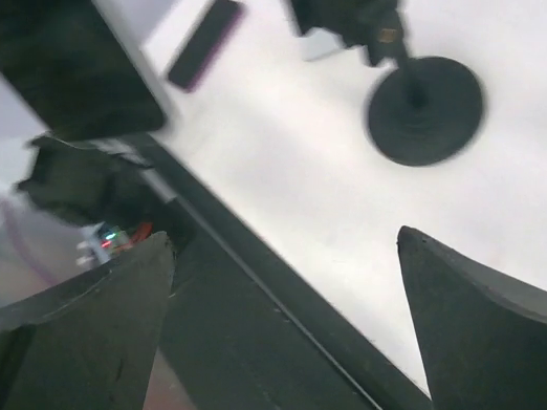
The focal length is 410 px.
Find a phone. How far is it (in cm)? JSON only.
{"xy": [219, 19], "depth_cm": 57.1}
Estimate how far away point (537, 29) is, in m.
0.37
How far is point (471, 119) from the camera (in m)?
0.36
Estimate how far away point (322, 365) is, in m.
0.35
